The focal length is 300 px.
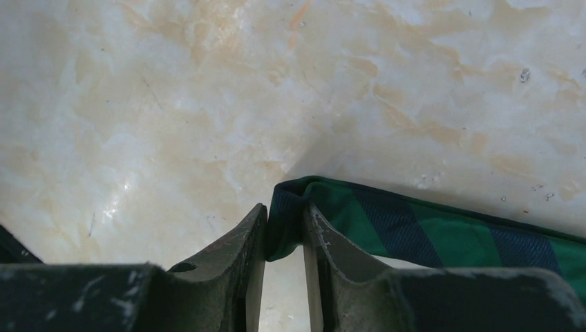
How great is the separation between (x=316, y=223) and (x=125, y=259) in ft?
0.515

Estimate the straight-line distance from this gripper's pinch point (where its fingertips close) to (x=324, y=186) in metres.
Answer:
0.023

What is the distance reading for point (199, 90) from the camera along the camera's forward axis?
16.3 centimetres

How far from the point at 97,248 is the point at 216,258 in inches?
6.79

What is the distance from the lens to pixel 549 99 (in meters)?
0.130

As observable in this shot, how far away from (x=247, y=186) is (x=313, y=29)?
8.9 centimetres

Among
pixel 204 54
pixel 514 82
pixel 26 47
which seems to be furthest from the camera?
pixel 26 47

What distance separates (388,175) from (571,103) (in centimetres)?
8.3

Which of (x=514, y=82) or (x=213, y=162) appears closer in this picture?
(x=514, y=82)

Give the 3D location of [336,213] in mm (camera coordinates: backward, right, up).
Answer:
(-152, 22, -23)

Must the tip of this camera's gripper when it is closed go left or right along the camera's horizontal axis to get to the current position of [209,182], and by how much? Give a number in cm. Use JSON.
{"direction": "left", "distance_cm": 4.5}

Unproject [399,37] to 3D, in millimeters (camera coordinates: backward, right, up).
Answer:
(-137, 49, 60)

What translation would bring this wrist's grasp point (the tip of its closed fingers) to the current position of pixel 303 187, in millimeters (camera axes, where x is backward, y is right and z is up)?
(-5, 9, 11)

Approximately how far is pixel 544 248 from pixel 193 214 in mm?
184

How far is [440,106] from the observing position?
14.0cm

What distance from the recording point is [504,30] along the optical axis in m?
0.128

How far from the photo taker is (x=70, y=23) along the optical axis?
0.168m

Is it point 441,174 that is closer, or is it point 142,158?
point 441,174

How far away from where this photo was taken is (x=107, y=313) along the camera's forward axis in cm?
3.0

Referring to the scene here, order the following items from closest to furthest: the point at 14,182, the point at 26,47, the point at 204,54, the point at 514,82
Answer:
the point at 514,82, the point at 204,54, the point at 26,47, the point at 14,182

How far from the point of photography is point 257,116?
15.9cm

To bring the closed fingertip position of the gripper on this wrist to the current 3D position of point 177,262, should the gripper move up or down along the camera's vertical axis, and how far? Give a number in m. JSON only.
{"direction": "down", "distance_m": 0.041}

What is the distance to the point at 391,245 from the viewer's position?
150mm

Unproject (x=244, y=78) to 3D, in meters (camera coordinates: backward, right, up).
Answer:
(-0.156, -0.026, 0.047)

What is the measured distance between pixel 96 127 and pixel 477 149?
213mm

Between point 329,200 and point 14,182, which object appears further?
point 14,182

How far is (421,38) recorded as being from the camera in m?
0.135
